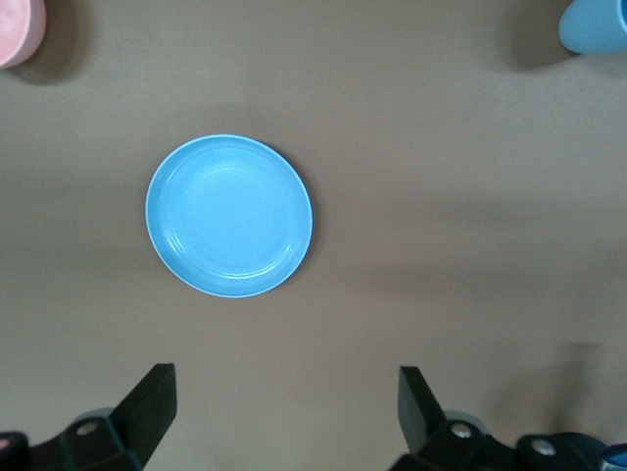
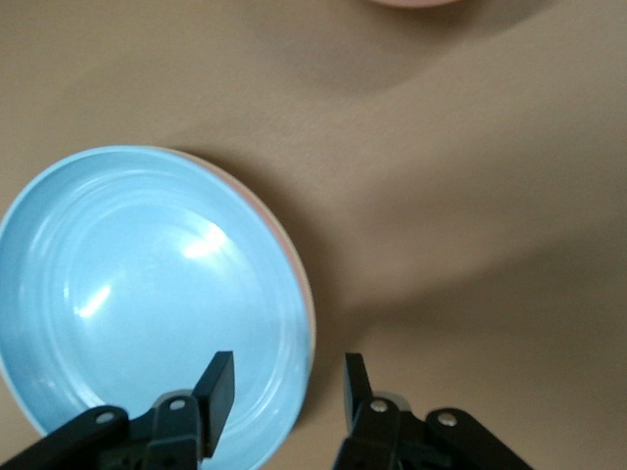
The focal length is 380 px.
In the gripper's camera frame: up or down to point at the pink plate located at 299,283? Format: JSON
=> {"estimate": "up"}
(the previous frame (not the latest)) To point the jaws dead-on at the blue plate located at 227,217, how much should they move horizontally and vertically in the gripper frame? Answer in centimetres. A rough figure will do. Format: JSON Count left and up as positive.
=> {"left_cm": 9, "up_cm": 5}
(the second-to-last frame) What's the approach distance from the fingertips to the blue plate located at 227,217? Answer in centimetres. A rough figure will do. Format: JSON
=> {"estimate_cm": 31}
